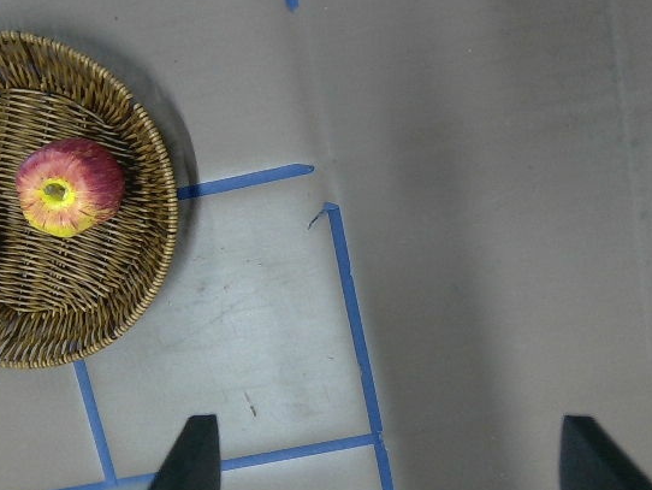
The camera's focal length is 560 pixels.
How far back from the lens is pixel x=555, y=125 (centimeters)? A rough figure will do. Answer in JSON. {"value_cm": 43}
Give me the range from the camera to pixel x=549, y=246. In centimeters, please. A rough figure will do. Answer in JSON. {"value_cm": 45}
Estimate the camera's range to pixel x=221, y=284. In centimeters, please. A rough figure will do. Answer in JSON. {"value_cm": 46}
Less than 20 cm from the camera: is that where pixel x=642, y=259 is? Answer in JSON. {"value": false}
camera to pixel x=84, y=71 distance pls
In centimeters, please. A rough figure will do. Answer in JSON. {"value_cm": 40}
Camera distance of pixel x=612, y=33 (centimeters)? A rough figure will do. Answer in JSON. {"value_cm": 42}
